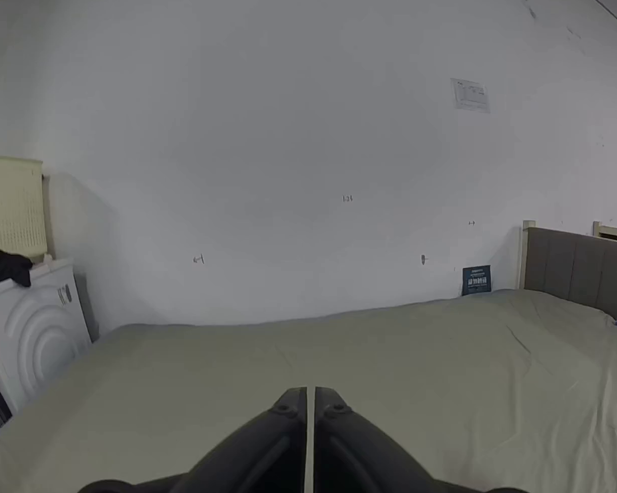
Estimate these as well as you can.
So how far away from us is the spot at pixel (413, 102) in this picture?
1136 mm.
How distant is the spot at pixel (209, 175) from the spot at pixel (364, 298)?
844 mm.
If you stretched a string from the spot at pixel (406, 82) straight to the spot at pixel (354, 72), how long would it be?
244 mm.
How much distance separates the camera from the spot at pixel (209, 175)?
1117 mm.
